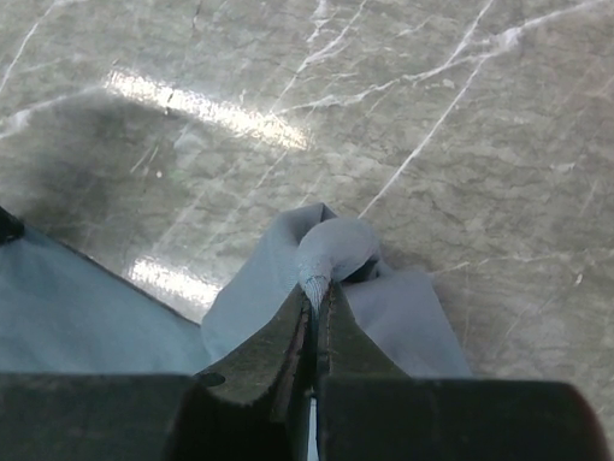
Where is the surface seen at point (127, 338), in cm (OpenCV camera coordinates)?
(-14.2, 8.5, 38.0)

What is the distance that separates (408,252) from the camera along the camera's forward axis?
35.3cm

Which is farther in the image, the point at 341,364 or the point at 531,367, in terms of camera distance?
the point at 531,367

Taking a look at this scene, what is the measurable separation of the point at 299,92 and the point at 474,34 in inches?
5.36

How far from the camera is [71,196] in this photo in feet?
1.260

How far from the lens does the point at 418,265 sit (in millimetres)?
352

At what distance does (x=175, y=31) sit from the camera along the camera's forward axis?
36.7 cm

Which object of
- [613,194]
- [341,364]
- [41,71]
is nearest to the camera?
[341,364]

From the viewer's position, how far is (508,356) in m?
0.347

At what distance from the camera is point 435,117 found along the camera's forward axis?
34.6 cm

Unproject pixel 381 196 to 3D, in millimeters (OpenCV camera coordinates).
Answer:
(56, -25, 354)

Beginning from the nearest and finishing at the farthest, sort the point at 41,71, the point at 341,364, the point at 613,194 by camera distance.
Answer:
the point at 341,364 → the point at 613,194 → the point at 41,71

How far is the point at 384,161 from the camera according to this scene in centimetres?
35.2

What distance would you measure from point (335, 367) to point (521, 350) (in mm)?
316

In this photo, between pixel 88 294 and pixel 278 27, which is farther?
pixel 88 294

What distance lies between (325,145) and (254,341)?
0.277 metres

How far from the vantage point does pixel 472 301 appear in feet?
1.144

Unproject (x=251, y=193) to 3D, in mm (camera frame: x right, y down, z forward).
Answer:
(-42, -28, 366)

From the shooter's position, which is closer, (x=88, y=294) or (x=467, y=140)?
(x=467, y=140)

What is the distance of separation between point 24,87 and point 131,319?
202 mm

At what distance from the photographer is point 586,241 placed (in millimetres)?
337

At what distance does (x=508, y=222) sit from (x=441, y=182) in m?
0.058

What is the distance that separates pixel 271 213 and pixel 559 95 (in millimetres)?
230
